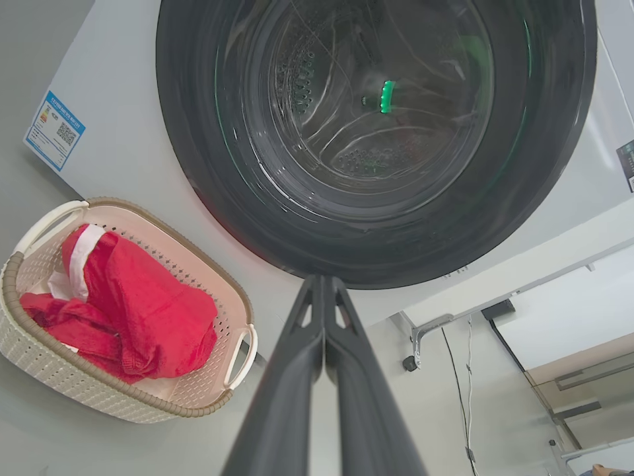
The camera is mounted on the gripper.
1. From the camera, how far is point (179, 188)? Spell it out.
forty-seven centimetres
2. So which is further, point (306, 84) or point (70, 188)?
point (70, 188)
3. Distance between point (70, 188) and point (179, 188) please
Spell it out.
twenty centimetres
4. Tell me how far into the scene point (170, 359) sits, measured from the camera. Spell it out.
forty-one centimetres
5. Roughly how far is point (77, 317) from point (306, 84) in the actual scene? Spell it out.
forty centimetres
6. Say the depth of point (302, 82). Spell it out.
forty-three centimetres
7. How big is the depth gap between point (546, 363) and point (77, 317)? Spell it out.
two hundred sixty-five centimetres
